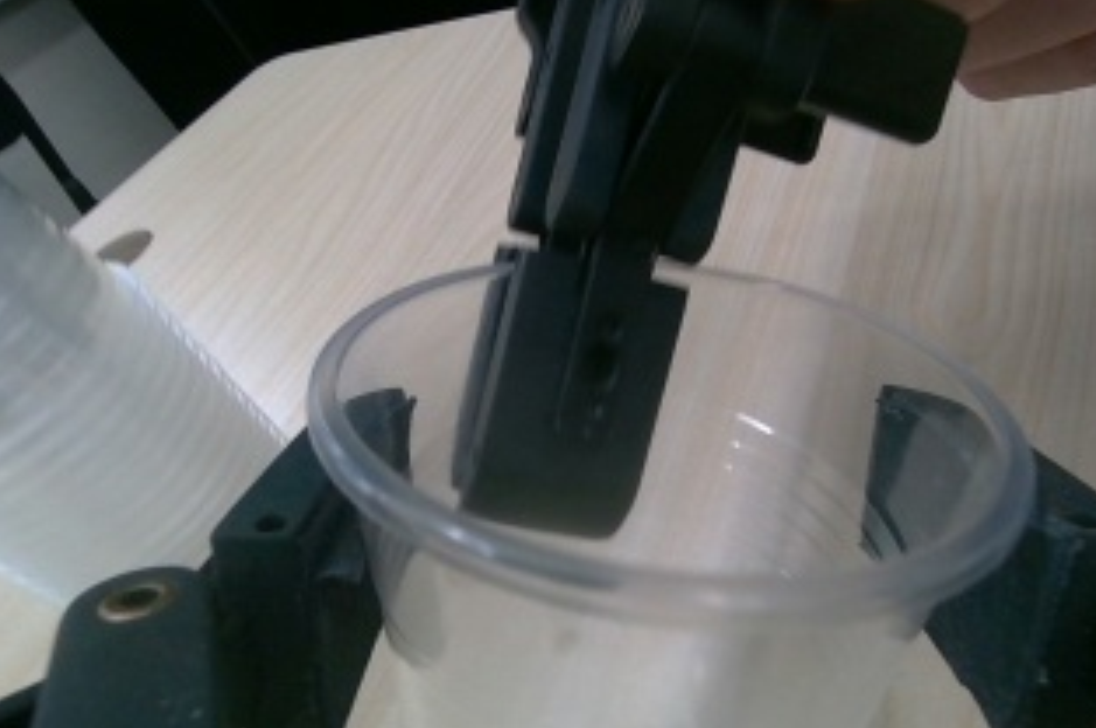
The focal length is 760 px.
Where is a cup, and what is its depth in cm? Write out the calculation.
Pixel: (646, 666)
Edges: (369, 537), (1013, 537)
Span in the image = 1013 - 369 = 644 px
Real span ≈ 5.9 cm
Distance = focal length × real span / span in the image = 760 × 5.9 / 644 = 7.0 cm
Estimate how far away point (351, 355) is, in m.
0.087
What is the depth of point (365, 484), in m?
0.066
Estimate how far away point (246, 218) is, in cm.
41.0
